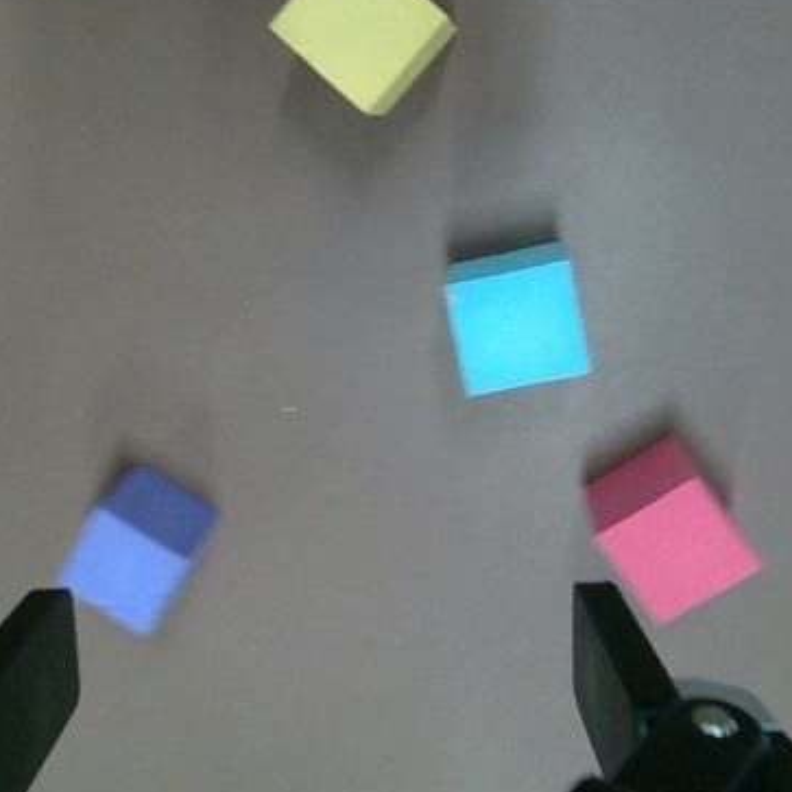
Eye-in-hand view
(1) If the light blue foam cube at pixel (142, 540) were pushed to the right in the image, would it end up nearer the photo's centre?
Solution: yes
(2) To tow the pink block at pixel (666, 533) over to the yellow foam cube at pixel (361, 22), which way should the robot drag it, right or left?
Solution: left
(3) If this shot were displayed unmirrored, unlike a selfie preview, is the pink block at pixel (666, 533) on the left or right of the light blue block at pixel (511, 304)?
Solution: right
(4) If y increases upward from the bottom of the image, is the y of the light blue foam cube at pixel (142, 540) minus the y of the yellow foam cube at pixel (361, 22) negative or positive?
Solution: negative
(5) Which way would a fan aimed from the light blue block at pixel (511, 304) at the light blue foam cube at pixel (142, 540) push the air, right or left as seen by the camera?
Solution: left
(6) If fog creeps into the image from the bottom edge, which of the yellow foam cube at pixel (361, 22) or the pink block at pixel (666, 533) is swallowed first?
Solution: the pink block
